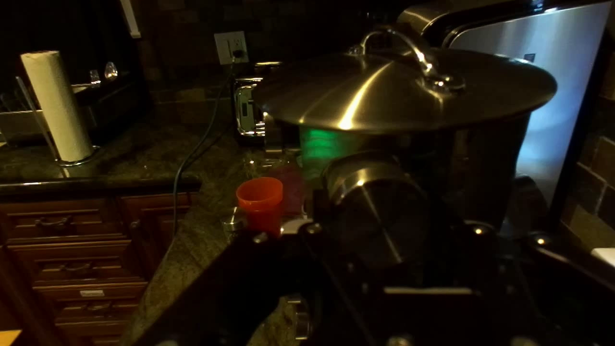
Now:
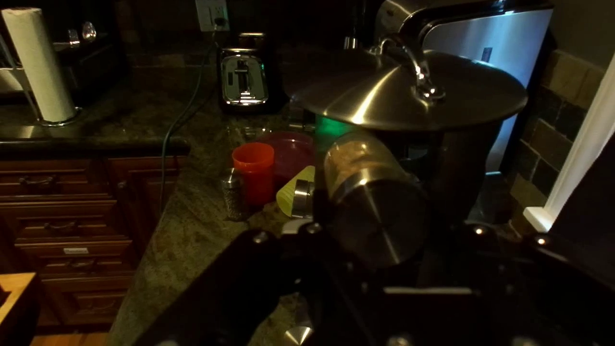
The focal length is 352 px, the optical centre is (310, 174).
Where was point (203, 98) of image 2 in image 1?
[219, 131]
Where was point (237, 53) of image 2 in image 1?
[251, 82]
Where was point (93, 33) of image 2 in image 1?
[114, 73]
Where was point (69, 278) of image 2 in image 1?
[86, 321]
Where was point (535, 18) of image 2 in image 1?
[585, 15]
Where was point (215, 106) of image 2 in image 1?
[231, 139]
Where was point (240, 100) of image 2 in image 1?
[255, 131]
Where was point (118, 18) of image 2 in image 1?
[141, 57]
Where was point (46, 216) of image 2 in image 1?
[62, 257]
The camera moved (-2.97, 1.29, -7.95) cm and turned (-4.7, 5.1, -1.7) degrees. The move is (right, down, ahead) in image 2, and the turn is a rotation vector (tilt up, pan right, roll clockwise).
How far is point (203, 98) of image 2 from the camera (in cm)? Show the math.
In image 1: (219, 131)
Lens distortion: small
With the camera's turn undone = (219, 131) rotated by (4.7, -5.1, 1.7) degrees = (185, 96)
Disparity in x = 185 - 203 = -18 px
Pixels from centre = 185 - 310 = -125 px
Depth = (focal length * move right - pixels from centre * move ahead) / disparity = (352 * (-2.97) - (-125) * (-7.95)) / (-18) = (-1045.44 - 993.75) / (-18) = -2039.19 / (-18) = 113.3 cm
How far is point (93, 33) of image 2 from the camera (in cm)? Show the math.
In image 1: (114, 73)
Lens distortion: small
With the camera's turn undone = (114, 73) rotated by (4.7, -5.1, 1.7) degrees = (68, 27)
Disparity in x = 68 - 93 = -25 px
Pixels from centre = 68 - 310 = -242 px
Depth = (focal length * move right - pixels from centre * move ahead) / disparity = (352 * (-2.97) - (-242) * (-7.95)) / (-25) = (-1045.44 - 1923.9) / (-25) = -2969.34 / (-25) = 118.8 cm
